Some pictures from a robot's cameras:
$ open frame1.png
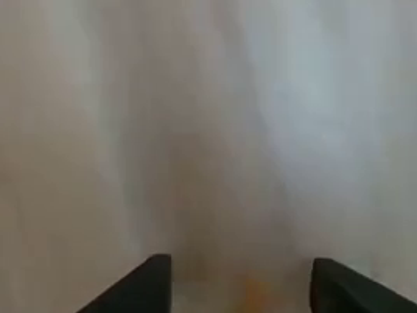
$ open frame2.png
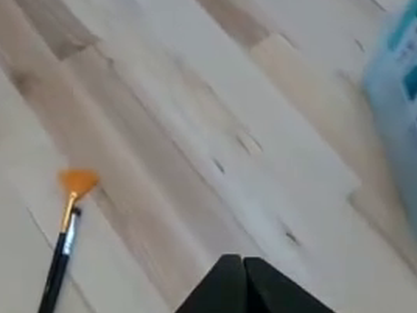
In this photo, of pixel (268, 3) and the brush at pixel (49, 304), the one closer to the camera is the brush at pixel (49, 304).
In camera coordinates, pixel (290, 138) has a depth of 41 cm.
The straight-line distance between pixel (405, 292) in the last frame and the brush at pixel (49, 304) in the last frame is 25 cm.
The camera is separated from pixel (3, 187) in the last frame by 38 cm.
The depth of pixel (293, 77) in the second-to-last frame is 11 cm.
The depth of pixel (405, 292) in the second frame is 36 cm.
